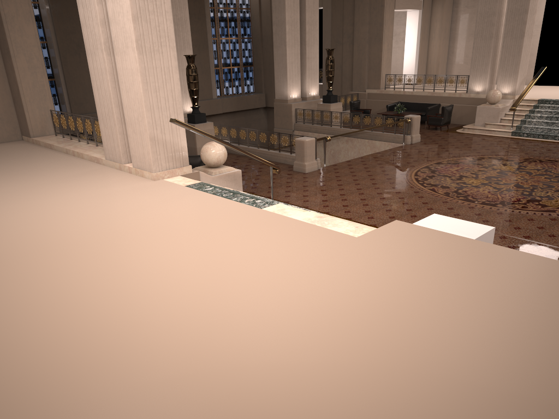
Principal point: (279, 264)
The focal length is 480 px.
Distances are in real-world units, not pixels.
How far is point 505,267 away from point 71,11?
1949 centimetres

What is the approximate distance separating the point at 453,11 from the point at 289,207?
21503 mm

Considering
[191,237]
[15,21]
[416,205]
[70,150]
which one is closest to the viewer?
[191,237]

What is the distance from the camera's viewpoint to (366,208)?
9.32 meters

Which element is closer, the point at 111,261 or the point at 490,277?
the point at 490,277

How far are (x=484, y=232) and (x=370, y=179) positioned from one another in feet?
19.1

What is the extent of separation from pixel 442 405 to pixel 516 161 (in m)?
11.5

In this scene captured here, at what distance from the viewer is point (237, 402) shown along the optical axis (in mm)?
2877

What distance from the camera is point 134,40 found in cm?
704

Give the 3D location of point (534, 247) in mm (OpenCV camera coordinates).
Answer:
(3851, -253, 7273)

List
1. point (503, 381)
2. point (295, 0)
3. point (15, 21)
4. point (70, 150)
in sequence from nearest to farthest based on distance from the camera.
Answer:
point (503, 381) → point (70, 150) → point (15, 21) → point (295, 0)

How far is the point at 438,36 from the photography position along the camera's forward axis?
22.9 meters

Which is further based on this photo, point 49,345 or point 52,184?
point 52,184

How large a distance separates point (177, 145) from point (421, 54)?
19.2 metres

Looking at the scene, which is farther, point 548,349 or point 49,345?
point 49,345

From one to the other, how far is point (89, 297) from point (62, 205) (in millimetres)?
3165

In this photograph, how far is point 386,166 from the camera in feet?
40.8

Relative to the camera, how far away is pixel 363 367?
3146 millimetres

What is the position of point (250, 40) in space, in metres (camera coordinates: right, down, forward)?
(-1.49, -11.66, 24.95)

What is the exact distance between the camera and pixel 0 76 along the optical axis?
452 inches

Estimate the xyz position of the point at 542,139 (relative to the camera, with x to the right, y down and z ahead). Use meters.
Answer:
(8.15, -3.86, 14.89)

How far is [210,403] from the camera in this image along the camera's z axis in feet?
9.44

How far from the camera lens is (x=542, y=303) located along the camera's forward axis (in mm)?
3835
